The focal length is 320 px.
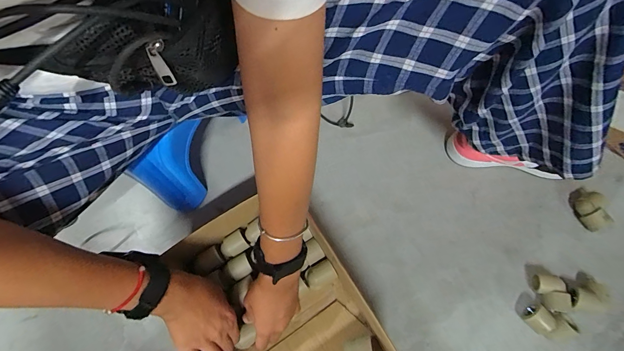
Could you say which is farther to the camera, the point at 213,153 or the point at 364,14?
the point at 213,153

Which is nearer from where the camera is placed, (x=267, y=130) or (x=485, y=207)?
(x=267, y=130)

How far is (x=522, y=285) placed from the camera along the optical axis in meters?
0.538

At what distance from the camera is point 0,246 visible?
0.807 feet

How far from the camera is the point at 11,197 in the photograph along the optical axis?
11.40 inches

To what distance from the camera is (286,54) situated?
0.219 metres

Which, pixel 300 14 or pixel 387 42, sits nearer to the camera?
pixel 300 14

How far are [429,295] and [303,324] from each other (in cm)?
21.3

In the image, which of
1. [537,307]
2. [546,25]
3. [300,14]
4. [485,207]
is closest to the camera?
[300,14]

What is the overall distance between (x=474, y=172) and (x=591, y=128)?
0.816 ft

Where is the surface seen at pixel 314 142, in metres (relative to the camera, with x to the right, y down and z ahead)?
(0.002, -0.029, 0.284)

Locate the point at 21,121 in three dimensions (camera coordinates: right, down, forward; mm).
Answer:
(-264, -49, 291)

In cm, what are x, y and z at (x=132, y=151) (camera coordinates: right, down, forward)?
(-21.2, -2.9, 37.8)

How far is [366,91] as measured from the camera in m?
0.325

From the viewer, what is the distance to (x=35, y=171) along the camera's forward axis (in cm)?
29.7

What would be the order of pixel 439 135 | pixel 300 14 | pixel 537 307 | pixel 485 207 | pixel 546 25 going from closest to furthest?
pixel 300 14
pixel 546 25
pixel 537 307
pixel 485 207
pixel 439 135

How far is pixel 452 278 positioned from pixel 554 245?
0.195 meters

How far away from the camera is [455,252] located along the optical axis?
0.552m

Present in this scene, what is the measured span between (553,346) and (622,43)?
1.503ft

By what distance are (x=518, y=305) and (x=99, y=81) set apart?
647 mm

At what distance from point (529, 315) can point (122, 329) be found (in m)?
0.654

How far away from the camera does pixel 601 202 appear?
55.5cm

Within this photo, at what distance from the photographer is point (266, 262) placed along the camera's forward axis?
14.50 inches
